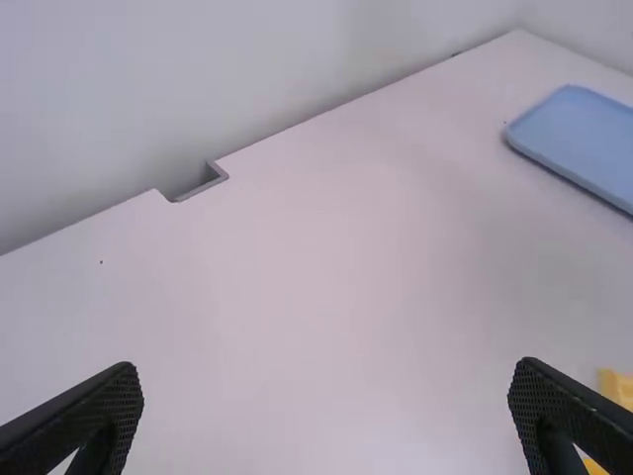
Prompt: Is it more than 70 centimetres from the camera to the surface at (x=509, y=332)?
Response: No

Prompt: If I'm looking through this camera, how far away is the surface at (x=442, y=140), in centimeters?
Response: 49.4

Prompt: Depth reading at the surface at (x=519, y=154), in centimeters?
Response: 49.8

Prompt: Could you check which is nearer to the camera, the surface at (x=65, y=133) or the surface at (x=274, y=135)?
Response: surface at (x=65, y=133)

Prompt: What is the direct line distance between the surface at (x=519, y=154) and the surface at (x=394, y=292), in centimeters?
Response: 29.9

Prompt: How far into the scene is the surface at (x=24, y=305), counting from the camera, in centimeters?
Response: 27.9

